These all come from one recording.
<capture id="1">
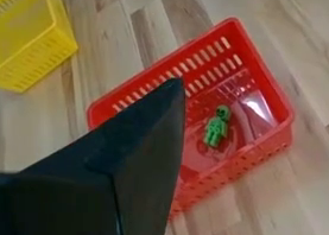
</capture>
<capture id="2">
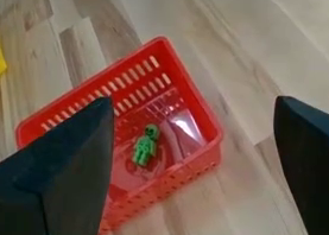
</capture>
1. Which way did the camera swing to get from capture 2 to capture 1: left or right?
left
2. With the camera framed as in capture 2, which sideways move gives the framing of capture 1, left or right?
left
